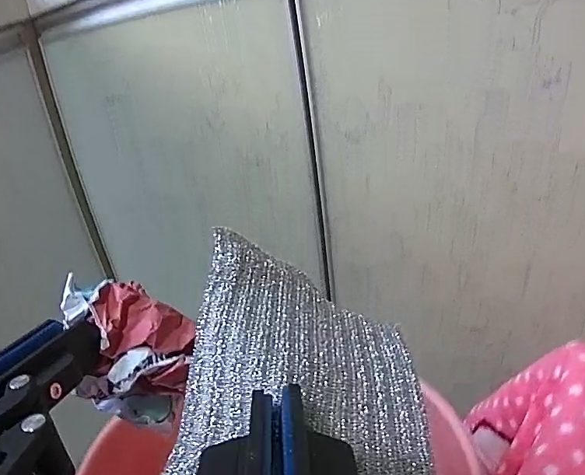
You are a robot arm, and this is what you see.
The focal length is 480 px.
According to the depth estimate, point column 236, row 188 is 551 mm from the camera.
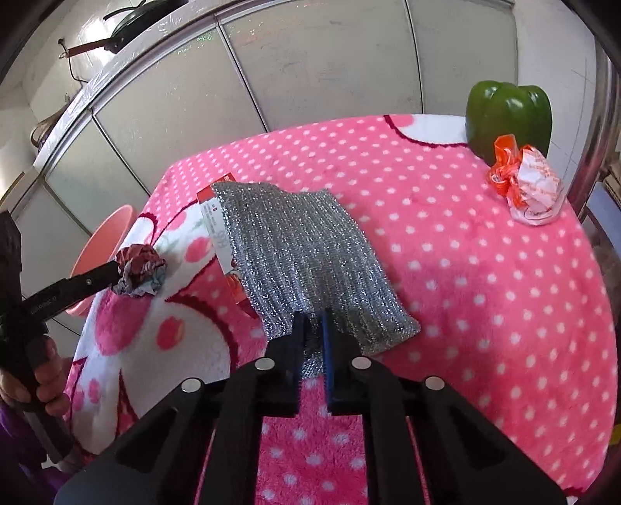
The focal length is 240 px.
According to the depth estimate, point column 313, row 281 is 124 mm from the camera.
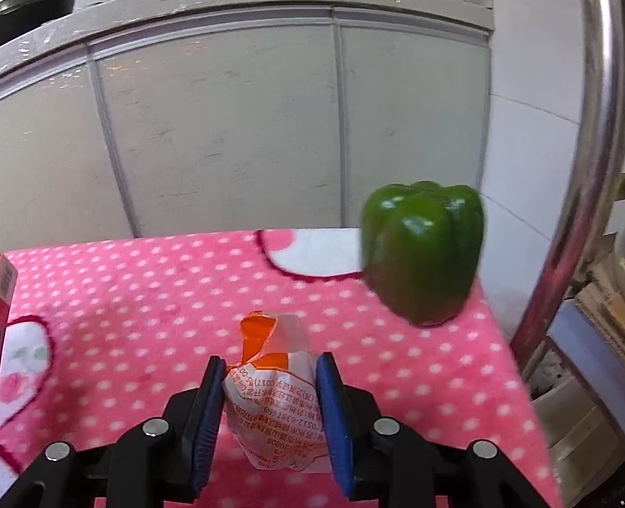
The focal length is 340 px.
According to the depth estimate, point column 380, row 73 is 532 mm from the camera.
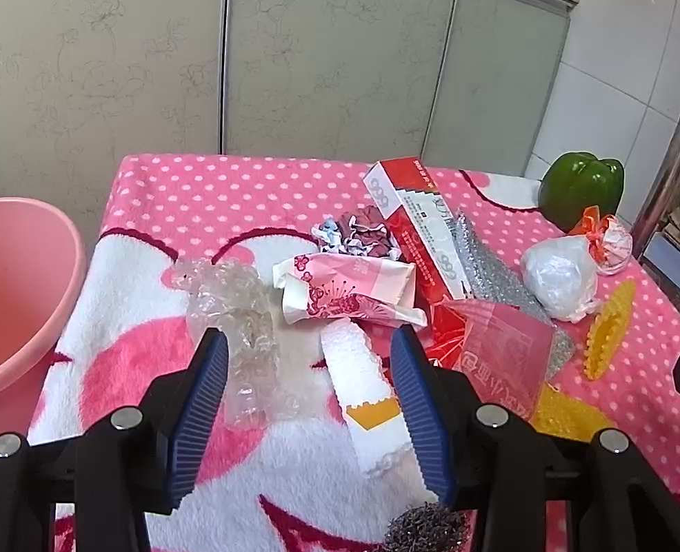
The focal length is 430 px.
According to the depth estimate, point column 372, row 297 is 246 mm from the camera.
